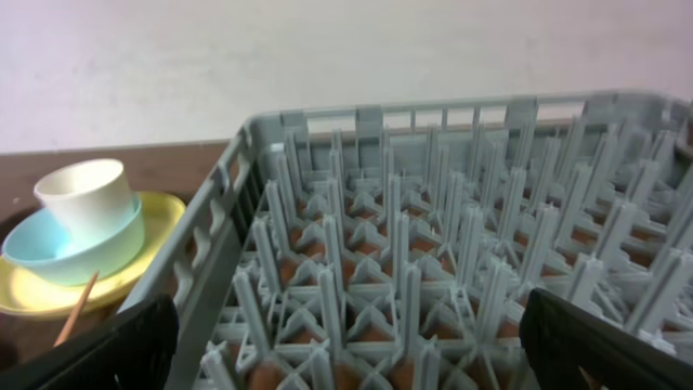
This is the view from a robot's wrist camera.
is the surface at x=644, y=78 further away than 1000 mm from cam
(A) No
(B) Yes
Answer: A
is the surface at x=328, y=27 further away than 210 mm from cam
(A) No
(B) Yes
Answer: B
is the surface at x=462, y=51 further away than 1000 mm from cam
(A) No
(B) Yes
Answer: A
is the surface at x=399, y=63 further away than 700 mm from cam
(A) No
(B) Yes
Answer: A
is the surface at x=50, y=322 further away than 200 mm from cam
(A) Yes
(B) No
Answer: A
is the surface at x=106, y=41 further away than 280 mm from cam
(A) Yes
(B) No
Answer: A
